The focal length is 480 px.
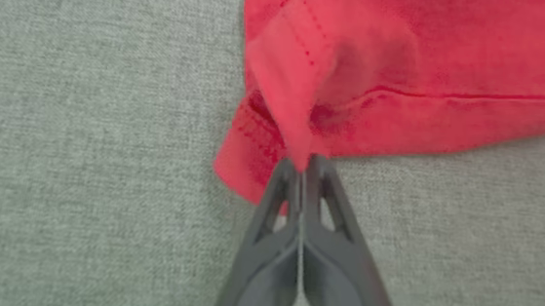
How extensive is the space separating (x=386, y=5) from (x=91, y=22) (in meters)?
0.09

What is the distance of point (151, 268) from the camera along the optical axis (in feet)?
0.39

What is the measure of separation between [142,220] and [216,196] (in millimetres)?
20

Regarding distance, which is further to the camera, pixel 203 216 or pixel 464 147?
pixel 464 147

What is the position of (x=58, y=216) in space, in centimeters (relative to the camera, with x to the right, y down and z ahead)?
(-5.4, 1.6, 12.0)

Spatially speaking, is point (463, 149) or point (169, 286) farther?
point (463, 149)

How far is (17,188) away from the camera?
120 millimetres

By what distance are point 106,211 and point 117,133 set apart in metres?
0.02

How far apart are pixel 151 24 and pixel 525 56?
12.5cm

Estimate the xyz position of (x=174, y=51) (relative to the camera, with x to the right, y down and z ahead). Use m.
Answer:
(-0.031, -0.032, 0.150)

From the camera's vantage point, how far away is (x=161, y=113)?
0.453ft

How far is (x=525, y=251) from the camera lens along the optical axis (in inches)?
5.72

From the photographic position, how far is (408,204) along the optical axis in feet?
0.46

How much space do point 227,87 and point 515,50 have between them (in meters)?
0.10

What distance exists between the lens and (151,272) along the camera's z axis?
0.12 meters

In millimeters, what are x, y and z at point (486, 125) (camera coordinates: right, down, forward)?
(73, -10, 155)

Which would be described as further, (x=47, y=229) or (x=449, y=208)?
(x=449, y=208)

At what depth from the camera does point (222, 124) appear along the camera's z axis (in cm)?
14.1

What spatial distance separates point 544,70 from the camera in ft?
0.51

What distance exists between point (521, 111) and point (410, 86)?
0.04m

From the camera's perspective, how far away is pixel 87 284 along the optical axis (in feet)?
0.38
